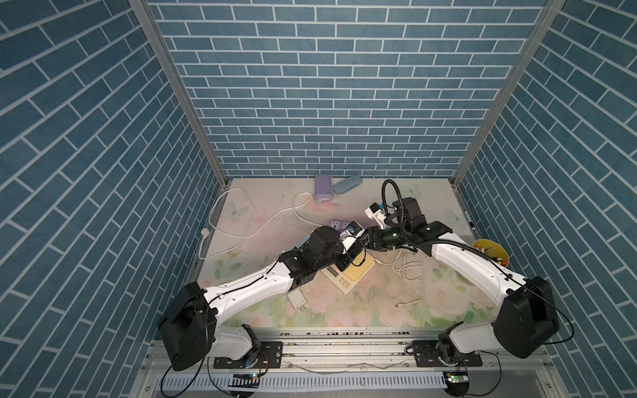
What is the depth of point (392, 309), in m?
0.845
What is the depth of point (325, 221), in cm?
108.2
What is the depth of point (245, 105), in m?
0.959
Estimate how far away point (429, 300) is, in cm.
86.7
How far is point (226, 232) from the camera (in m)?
1.035
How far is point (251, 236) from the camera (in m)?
1.017
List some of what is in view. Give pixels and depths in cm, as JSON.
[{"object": "beige short cable", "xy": [417, 299], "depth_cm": 85.6}]
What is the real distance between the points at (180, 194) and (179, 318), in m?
0.622
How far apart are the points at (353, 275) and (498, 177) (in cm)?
69.3
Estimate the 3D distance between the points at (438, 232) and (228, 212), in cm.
89.6
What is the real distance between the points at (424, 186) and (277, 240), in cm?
75.9
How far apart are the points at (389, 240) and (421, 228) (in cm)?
11.4
